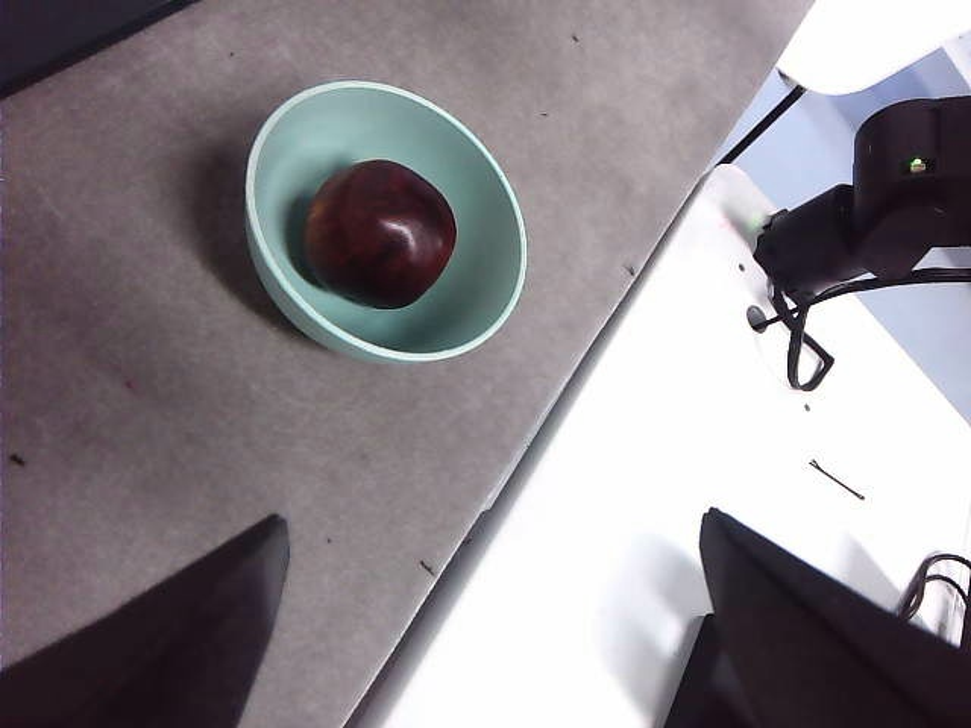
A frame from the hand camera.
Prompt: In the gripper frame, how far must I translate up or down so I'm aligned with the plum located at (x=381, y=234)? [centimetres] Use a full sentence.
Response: The up/down move of the end effector in its own frame that lines it up with the plum located at (x=381, y=234) is 2.4cm up.

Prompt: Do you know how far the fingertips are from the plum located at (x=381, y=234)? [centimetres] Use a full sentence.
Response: Distance from the claw tips to the plum located at (x=381, y=234) is estimated at 17.5cm.

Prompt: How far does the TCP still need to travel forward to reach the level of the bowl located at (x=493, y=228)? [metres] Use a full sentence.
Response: The remaining forward travel before the fingers are even with the bowl located at (x=493, y=228) is 0.215m.

